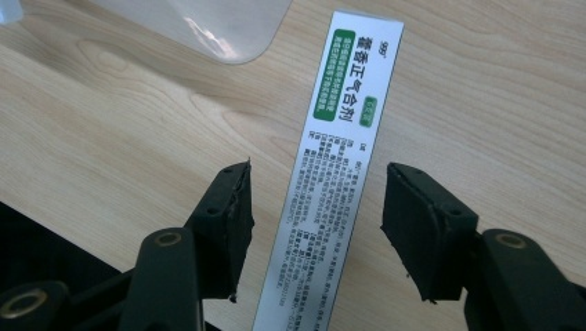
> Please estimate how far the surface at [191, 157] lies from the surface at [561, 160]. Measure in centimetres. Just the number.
24.8
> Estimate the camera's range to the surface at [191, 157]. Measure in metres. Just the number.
0.214
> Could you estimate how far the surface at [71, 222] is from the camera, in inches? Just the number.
8.6
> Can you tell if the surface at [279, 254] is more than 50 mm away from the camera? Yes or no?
yes
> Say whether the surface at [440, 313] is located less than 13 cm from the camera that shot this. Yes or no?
no
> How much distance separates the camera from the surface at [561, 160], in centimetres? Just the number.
19.4
